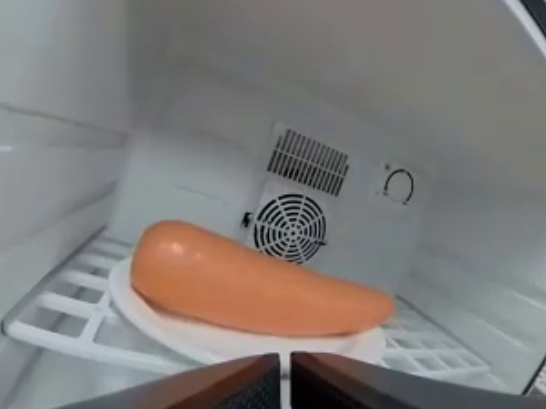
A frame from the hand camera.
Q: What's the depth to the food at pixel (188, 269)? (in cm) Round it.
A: 12 cm
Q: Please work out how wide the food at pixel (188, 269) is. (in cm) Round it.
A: 4 cm
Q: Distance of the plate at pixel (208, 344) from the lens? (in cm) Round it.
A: 13 cm
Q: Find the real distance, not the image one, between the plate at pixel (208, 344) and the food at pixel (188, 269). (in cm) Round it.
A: 4 cm
